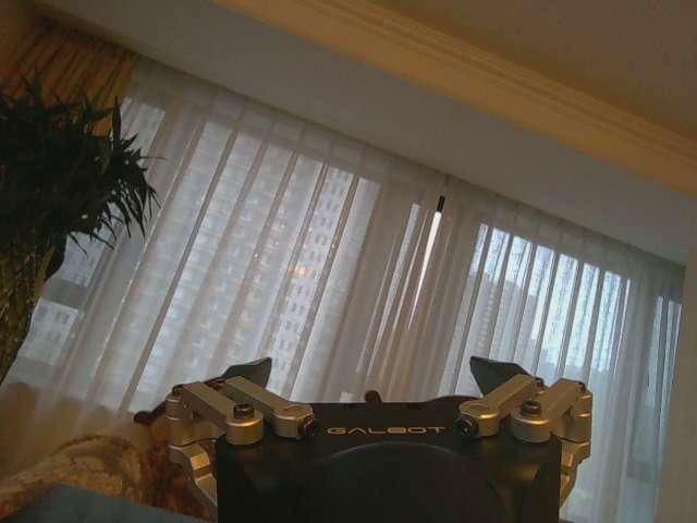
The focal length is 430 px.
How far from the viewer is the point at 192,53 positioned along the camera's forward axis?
2.129 m

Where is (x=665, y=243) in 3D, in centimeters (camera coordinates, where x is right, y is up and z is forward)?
(184.0, 13.1, 248.3)

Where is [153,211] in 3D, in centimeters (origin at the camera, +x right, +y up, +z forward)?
(-110.1, 30.1, 237.4)

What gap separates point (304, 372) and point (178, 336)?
2.313 feet

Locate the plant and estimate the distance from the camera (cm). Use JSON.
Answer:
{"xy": [65, 196], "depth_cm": 156.2}

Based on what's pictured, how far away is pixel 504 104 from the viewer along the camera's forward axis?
72.23 inches

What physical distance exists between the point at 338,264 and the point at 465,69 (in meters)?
1.220

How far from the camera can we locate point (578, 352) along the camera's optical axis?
8.964ft

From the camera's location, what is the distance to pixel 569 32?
1604 millimetres

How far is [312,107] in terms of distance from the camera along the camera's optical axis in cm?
226.8

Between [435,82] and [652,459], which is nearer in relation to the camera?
[435,82]

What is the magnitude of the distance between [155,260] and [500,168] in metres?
1.921

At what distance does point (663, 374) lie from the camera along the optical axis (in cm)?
281.6

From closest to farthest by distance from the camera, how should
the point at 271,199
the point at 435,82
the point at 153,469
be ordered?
1. the point at 153,469
2. the point at 435,82
3. the point at 271,199

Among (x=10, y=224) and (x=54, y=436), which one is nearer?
(x=10, y=224)

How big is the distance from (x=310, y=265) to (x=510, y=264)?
128.5 centimetres

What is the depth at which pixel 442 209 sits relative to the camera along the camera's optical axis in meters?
2.730

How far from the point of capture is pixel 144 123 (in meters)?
2.439
